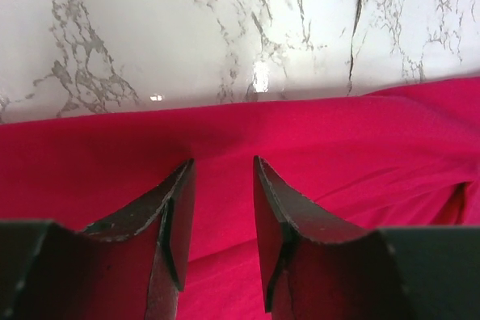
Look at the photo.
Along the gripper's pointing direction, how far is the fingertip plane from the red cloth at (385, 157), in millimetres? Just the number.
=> 38
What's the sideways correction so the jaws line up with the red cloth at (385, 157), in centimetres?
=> right 10.9
